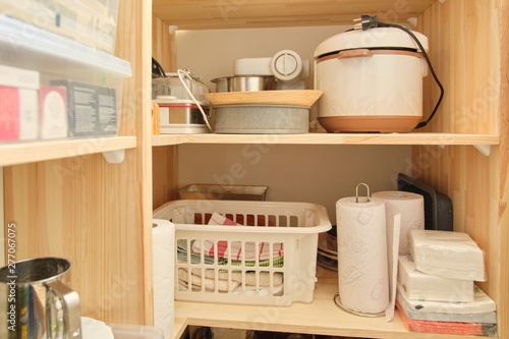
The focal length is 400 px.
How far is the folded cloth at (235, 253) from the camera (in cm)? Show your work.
Opposite edges: (177, 252), (283, 255)
Real span: about 27.1 cm
Span in the image = sqrt((283 - 177)^2 + (255 - 252)^2) = 106 px
Depth = focal length * real span / span in the image = 400 * 27.1 / 106 = 102.3 cm
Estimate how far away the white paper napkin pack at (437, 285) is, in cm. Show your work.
Opposite edges: (397, 278), (473, 282)
Real span: about 16.6 cm
Span in the image = sqrt((473 - 397)^2 + (282 - 278)^2) = 76 px
Depth = focal length * real span / span in the image = 400 * 16.6 / 76 = 87.4 cm
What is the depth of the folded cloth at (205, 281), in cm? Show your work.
Opposite edges: (177, 272), (237, 287)
Real span: about 15.7 cm
Span in the image = sqrt((237 - 177)^2 + (287 - 272)^2) = 62 px
Depth = focal length * real span / span in the image = 400 * 15.7 / 62 = 101.3 cm
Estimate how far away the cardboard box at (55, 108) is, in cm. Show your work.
Opposite edges: (53, 86), (54, 139)
Real span: about 6.5 cm
Span in the image = sqrt((54 - 53)^2 + (139 - 86)^2) = 53 px
Depth = focal length * real span / span in the image = 400 * 6.5 / 53 = 49.1 cm
